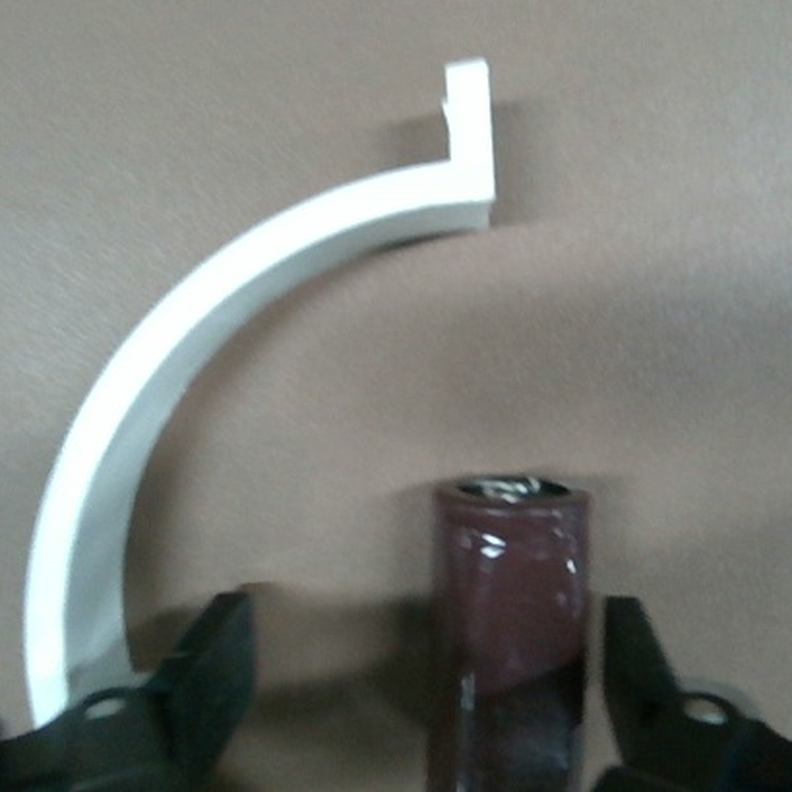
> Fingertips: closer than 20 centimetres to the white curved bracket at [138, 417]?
yes
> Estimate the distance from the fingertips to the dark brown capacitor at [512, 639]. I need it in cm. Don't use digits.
four centimetres
